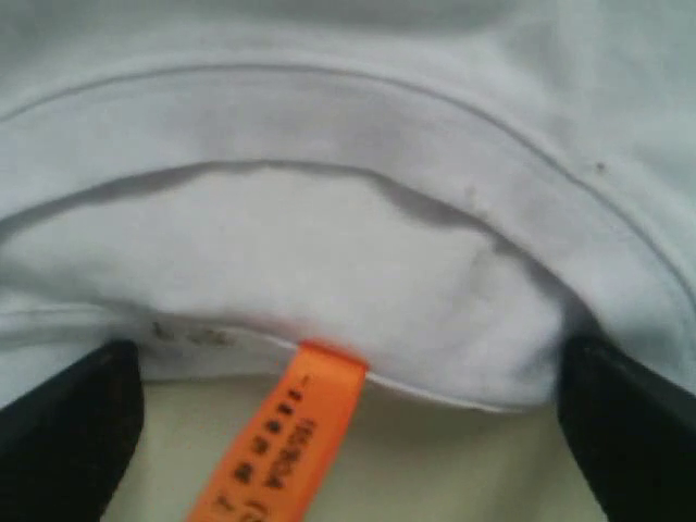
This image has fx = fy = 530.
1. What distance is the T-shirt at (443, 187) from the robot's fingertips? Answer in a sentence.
The fingertips are 4.7 cm from the T-shirt.
